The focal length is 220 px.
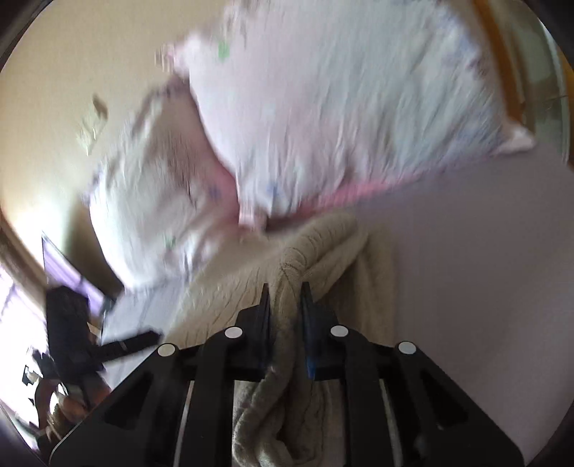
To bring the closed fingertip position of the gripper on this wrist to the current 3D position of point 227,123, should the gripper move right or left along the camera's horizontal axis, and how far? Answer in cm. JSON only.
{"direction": "left", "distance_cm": 7.3}

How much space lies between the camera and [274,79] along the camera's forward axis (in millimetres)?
185

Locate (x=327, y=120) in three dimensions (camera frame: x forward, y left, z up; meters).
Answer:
(0.195, -0.042, 0.113)

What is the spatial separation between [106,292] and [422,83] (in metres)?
1.399

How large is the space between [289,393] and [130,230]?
0.428 meters

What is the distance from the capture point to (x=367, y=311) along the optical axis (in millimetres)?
154

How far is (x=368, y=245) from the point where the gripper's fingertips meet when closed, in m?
0.111

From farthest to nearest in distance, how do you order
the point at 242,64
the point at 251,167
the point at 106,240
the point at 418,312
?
the point at 106,240
the point at 251,167
the point at 242,64
the point at 418,312

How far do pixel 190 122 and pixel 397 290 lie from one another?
0.359m

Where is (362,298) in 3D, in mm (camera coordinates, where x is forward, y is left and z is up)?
(161, -60, -50)

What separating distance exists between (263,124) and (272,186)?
0.083 metres

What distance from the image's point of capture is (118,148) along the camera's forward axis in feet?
1.012

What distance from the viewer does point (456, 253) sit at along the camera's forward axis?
150mm

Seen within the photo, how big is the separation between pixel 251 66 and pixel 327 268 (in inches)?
8.44

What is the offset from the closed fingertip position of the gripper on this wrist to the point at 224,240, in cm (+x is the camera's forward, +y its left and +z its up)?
(21.3, 9.6, 2.8)

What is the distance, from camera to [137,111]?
0.961 ft

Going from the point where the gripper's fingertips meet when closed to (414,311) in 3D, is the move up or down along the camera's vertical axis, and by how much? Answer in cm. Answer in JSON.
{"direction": "down", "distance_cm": 2.5}

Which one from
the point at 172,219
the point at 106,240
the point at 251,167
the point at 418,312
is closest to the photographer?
the point at 418,312

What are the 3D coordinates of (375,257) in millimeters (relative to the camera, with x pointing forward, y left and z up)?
(190, -82, -20)

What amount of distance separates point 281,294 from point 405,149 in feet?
0.642

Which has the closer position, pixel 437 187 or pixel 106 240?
pixel 437 187

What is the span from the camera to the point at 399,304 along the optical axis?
16.0cm

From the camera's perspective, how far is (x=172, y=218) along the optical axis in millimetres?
336

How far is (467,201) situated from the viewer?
6.60 inches

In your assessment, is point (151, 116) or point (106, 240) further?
point (106, 240)

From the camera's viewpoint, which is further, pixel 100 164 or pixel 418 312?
pixel 100 164

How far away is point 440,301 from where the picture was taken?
13.8 cm
